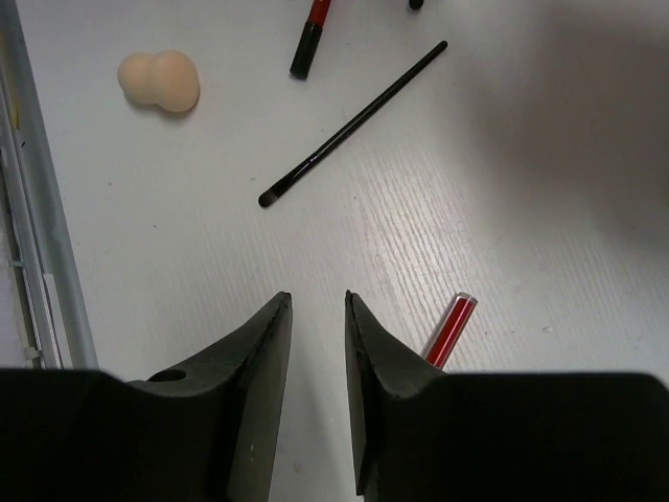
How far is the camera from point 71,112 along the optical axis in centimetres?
29.8

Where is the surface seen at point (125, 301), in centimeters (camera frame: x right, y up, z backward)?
(-14.0, -3.0, -27.4)

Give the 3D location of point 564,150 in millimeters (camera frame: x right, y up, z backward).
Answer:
(159, 74, -281)

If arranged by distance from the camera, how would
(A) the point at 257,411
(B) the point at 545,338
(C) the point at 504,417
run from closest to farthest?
1. (C) the point at 504,417
2. (A) the point at 257,411
3. (B) the point at 545,338

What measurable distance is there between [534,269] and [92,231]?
302 mm

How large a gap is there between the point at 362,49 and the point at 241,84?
91mm

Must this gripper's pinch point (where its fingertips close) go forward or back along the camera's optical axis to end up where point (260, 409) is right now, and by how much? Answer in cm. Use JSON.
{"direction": "back", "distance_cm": 5.6}

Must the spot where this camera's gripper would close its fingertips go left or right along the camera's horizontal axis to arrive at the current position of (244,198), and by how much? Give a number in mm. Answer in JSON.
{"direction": "left", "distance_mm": 56}

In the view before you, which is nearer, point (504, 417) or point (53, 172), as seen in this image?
point (504, 417)

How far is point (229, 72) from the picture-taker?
0.30 meters

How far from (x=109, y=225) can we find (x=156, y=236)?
0.04 metres

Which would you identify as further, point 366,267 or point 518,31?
point 518,31

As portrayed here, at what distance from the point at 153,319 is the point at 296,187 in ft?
0.43

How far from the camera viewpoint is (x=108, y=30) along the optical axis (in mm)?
308

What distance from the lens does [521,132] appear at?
284 mm

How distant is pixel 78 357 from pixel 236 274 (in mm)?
119

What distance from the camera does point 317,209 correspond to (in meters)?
0.28

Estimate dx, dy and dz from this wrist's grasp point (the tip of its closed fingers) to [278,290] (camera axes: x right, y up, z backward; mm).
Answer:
(-31, -5, -122)

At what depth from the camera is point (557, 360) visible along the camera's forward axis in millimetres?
258

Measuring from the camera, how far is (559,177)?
278 mm

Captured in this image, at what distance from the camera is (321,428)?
10.08 inches

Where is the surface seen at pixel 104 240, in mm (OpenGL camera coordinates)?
(-160, 12, -281)

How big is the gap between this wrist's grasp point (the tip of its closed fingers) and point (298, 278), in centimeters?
12.4

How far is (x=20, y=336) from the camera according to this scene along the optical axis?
26.8cm

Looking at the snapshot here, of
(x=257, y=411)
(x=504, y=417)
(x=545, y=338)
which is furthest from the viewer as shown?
(x=545, y=338)

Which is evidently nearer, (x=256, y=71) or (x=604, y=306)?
(x=604, y=306)

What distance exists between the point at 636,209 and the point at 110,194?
361mm
